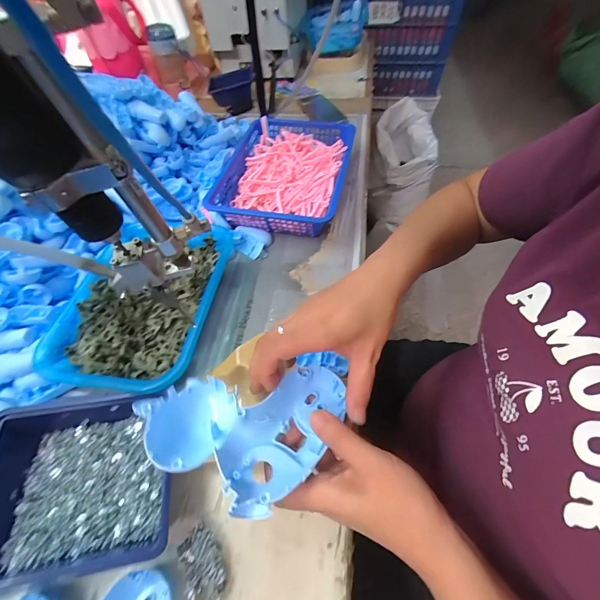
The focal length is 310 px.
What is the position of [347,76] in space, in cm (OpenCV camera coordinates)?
(13.6, -63.9, 87.5)

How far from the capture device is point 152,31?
72.6cm

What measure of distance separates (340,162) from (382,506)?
0.513 m

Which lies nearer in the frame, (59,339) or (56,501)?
(56,501)

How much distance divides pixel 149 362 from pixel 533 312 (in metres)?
0.380

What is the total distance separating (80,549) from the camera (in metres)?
0.275

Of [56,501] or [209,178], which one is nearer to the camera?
[56,501]

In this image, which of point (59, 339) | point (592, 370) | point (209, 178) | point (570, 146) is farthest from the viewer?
point (209, 178)

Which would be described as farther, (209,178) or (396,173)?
(396,173)

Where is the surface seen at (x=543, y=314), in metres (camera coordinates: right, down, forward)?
(0.166, 0.010, 0.209)

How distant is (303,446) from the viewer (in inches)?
10.01

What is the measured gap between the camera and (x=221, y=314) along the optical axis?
0.437m

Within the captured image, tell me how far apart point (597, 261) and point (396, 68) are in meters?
1.483

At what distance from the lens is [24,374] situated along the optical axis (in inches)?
14.45

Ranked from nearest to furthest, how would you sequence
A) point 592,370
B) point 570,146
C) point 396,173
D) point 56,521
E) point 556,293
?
point 592,370 → point 556,293 → point 570,146 → point 56,521 → point 396,173

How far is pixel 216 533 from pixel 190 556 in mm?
30

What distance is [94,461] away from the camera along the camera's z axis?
0.317 m

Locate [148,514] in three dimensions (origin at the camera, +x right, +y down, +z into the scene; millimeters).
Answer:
(-145, 205, 293)

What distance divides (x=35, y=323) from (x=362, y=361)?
0.406 m

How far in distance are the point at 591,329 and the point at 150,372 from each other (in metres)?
0.405

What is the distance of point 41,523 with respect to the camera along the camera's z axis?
0.923 feet

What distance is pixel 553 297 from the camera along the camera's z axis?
0.680 feet

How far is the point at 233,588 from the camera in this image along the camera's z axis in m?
0.275
